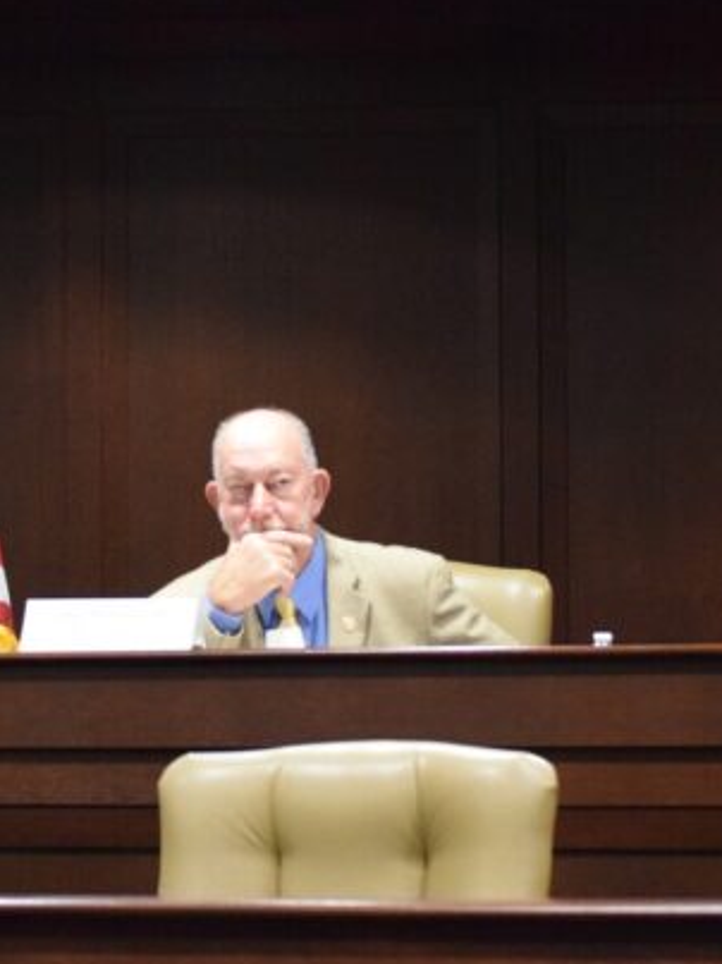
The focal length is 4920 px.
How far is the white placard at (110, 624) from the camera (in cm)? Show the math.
Opposite edges: (21, 626), (200, 623)
Physical size ≈ 33.6 cm
Apparent size = √((200 − 21)² + (626 − 623)²) = 179 px
Distance from the camera = focal length × physical size / apparent size = 4920 × 33.6 / 179 = 923.5 cm
